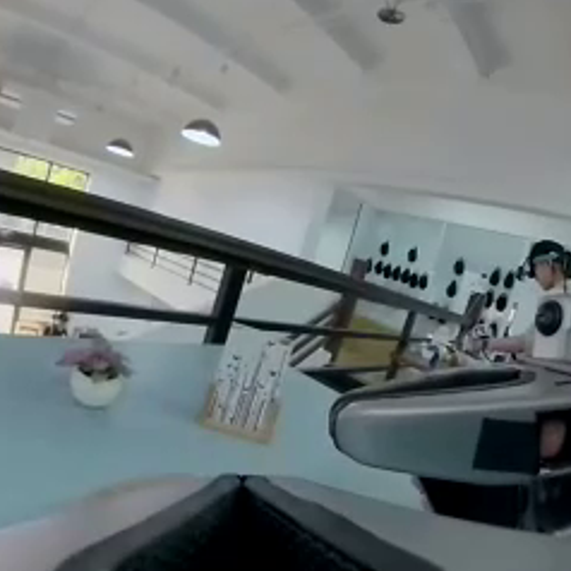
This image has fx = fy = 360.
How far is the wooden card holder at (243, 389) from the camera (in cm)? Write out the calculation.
True size ≈ 9.2 cm
Opposite edges: (214, 375), (280, 391)
Size in pixels = √((280 − 214)² + (391 − 375)²) = 68 px
Depth = focal length × true size / size in pixels = 360 × 9.2 / 68 = 48.7 cm
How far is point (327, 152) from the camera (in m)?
4.461
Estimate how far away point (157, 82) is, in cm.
518.1
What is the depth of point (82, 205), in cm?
68.8
